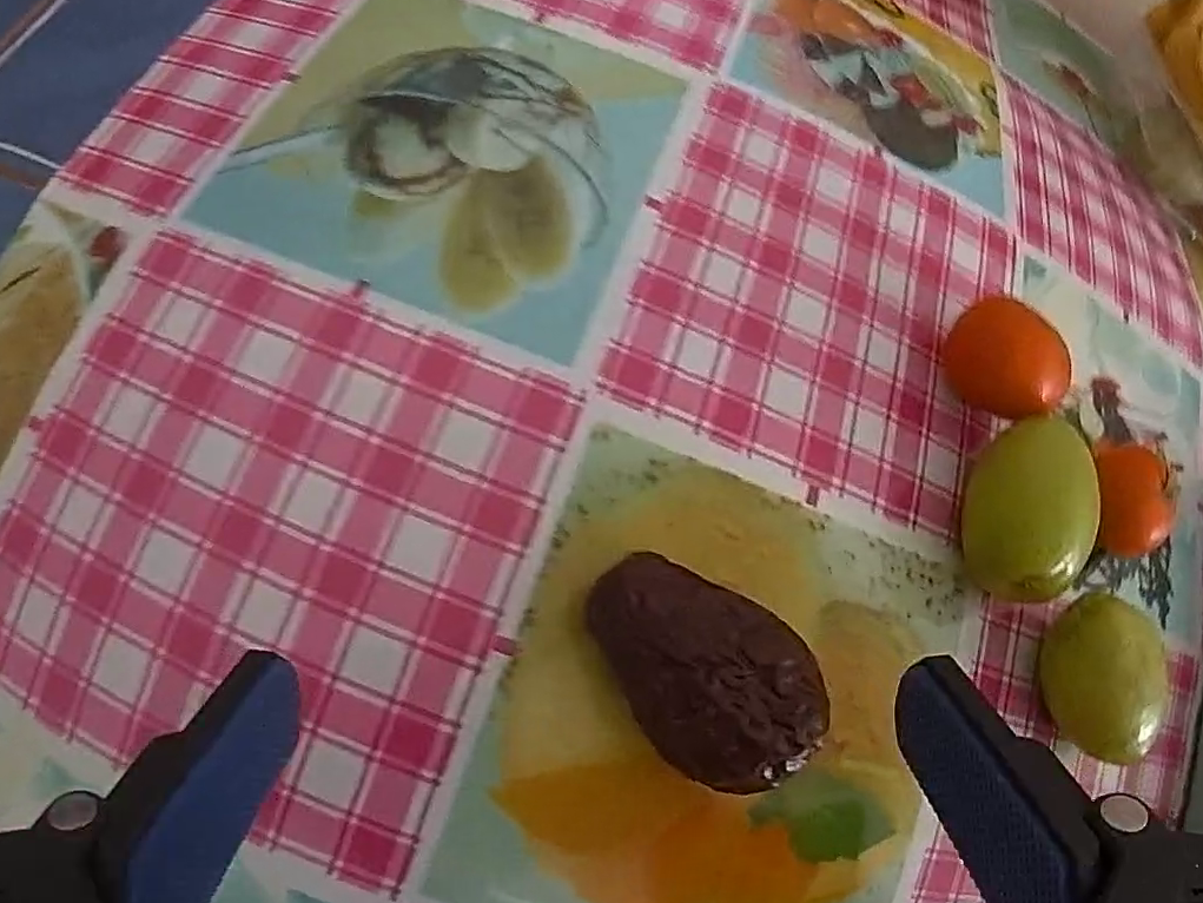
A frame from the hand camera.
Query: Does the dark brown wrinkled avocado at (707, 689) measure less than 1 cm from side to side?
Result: Nope
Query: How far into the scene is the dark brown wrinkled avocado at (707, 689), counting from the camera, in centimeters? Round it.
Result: 13
